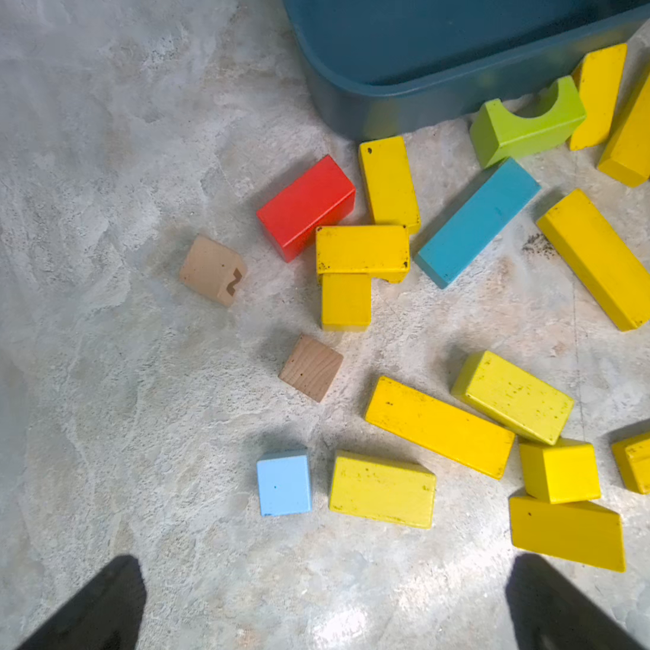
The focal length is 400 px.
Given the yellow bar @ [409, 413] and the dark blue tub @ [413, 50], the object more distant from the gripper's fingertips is the dark blue tub.
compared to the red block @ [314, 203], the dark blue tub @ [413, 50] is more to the right in this shot.
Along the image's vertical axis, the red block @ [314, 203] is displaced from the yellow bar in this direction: up.
